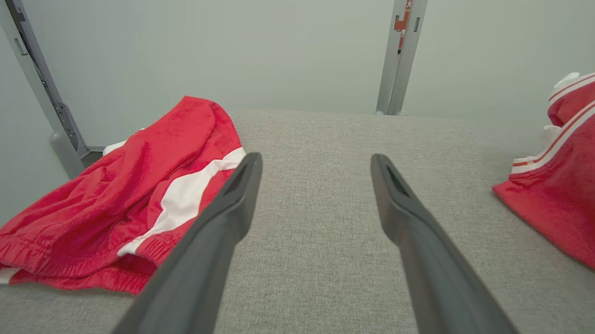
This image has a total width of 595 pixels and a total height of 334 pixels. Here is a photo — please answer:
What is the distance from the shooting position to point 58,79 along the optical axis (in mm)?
754

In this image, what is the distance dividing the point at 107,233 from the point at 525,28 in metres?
0.916

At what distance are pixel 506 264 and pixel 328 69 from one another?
60.7 centimetres

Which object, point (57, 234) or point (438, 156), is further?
point (438, 156)

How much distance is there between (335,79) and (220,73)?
0.321 m

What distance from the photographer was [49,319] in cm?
18.8

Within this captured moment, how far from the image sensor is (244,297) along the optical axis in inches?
7.81

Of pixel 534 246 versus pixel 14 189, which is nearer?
pixel 534 246

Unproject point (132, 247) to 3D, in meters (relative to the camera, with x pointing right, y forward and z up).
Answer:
(-0.115, 0.189, -0.056)

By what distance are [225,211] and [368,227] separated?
19.0cm

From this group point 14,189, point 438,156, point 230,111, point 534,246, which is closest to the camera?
point 534,246

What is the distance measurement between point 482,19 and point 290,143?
2.040ft

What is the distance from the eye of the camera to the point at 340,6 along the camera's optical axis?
0.610m

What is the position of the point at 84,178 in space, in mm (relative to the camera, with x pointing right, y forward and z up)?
(-222, 278, -12)

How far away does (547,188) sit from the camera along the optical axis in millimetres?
242

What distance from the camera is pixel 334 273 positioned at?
0.691ft

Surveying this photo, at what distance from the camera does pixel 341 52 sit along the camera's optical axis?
2.210 ft

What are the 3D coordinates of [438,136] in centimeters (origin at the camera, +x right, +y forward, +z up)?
(20.7, 37.6, 4.4)

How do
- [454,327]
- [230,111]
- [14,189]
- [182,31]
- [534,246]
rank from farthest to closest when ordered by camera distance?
1. [182,31]
2. [14,189]
3. [230,111]
4. [534,246]
5. [454,327]

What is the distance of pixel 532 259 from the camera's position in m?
0.213

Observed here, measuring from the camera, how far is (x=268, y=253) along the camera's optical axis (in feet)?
0.739

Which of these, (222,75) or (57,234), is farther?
(222,75)

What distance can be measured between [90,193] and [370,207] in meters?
0.263
